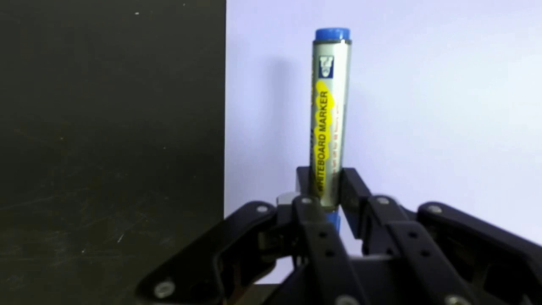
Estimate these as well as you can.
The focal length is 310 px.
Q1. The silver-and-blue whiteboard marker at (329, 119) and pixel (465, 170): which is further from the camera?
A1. pixel (465, 170)

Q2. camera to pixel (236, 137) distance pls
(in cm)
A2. 22 cm

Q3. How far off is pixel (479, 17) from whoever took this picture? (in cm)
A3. 21 cm

